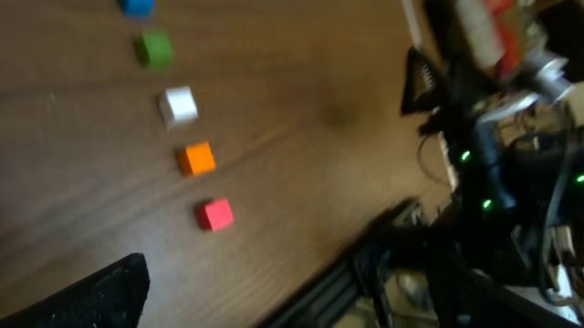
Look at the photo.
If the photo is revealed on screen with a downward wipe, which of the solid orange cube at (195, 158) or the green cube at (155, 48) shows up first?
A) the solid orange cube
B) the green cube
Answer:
B
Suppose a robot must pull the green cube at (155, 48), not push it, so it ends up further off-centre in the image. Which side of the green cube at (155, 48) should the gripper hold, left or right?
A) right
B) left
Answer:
B
